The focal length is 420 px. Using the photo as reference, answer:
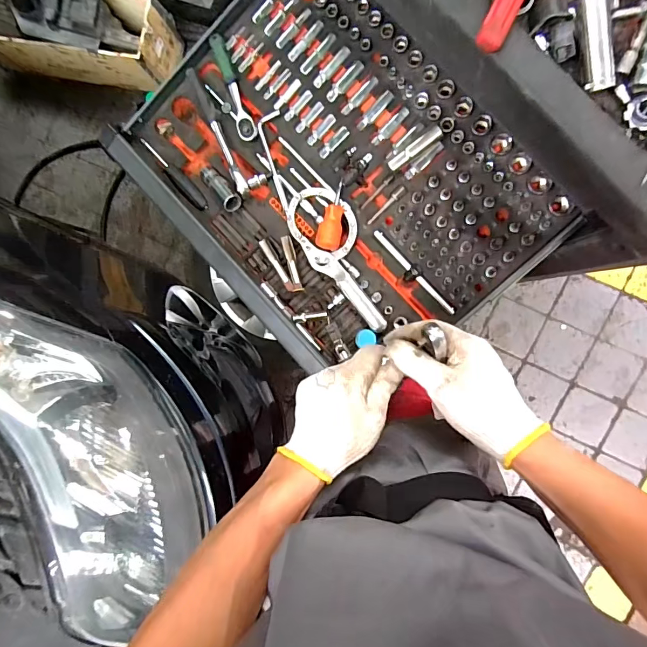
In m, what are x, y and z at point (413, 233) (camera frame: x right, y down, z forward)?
(0.124, -0.124, 0.578)

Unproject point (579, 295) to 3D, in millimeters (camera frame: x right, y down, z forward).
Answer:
(774, -84, 1271)

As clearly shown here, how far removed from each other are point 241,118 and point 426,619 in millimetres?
615

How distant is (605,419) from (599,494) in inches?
45.54

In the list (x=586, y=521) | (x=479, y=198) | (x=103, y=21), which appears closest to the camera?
(x=586, y=521)

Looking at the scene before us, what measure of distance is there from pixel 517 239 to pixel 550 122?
0.623 ft

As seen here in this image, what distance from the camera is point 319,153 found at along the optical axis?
1.940ft

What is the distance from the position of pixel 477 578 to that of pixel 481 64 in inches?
17.35

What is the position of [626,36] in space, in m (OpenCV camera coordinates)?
(0.281, -0.266, 0.389)

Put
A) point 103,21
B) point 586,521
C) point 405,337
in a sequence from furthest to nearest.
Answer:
1. point 103,21
2. point 405,337
3. point 586,521

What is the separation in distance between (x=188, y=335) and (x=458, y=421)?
80.7 centimetres

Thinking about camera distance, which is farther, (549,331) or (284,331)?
(549,331)

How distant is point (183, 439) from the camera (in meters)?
0.610

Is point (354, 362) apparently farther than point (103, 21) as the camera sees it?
No

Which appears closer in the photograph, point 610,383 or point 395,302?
point 395,302

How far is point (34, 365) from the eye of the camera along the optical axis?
0.569 meters

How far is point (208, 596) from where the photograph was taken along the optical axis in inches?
13.24

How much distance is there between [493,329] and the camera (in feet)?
4.306

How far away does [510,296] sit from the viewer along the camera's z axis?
1.319m

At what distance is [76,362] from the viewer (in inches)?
23.55

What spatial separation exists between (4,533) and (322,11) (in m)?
0.797

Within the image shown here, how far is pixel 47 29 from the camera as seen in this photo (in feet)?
3.934

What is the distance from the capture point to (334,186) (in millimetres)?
594
